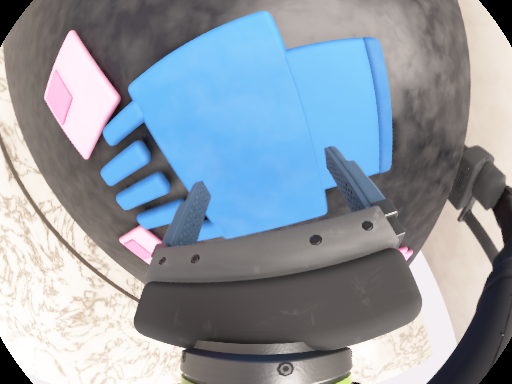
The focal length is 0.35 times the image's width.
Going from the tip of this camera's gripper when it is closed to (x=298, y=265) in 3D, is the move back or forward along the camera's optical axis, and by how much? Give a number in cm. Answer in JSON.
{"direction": "back", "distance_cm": 9.9}

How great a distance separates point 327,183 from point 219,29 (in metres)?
0.265

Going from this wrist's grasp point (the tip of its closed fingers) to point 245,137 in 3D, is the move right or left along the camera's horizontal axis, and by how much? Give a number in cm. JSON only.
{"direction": "left", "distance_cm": 2.0}

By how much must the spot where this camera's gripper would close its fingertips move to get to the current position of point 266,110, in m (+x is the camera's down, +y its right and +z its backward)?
(-0.084, 0.006, -0.049)

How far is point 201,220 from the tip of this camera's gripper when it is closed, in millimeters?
66

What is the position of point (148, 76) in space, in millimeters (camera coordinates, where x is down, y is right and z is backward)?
(-152, -141, -168)

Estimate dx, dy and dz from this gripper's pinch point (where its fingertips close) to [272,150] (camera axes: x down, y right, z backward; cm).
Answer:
(-4.0, 1.6, -8.3)

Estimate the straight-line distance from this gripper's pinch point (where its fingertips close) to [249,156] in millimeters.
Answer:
96

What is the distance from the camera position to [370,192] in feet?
0.271

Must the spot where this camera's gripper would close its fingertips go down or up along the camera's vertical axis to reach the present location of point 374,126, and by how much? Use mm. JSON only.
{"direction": "up", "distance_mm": 78}

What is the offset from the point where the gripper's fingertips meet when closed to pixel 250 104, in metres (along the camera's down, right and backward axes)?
(-0.091, -0.013, -0.045)

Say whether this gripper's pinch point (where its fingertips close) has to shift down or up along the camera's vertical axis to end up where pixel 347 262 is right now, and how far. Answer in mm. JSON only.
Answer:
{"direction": "down", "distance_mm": 39}

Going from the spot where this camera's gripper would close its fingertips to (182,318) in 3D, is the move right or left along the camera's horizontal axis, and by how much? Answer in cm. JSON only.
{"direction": "left", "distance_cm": 3.2}

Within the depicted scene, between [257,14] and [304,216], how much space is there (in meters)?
0.318

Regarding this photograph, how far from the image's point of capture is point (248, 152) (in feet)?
0.784

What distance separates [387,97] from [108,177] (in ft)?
1.598

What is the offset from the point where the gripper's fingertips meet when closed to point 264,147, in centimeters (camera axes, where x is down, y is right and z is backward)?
(-4.4, 0.5, -8.0)

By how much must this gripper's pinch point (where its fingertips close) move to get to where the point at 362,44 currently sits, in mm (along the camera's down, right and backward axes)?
(-167, 126, 17)

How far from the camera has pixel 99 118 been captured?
19.8 centimetres

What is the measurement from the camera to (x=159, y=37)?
0.150m
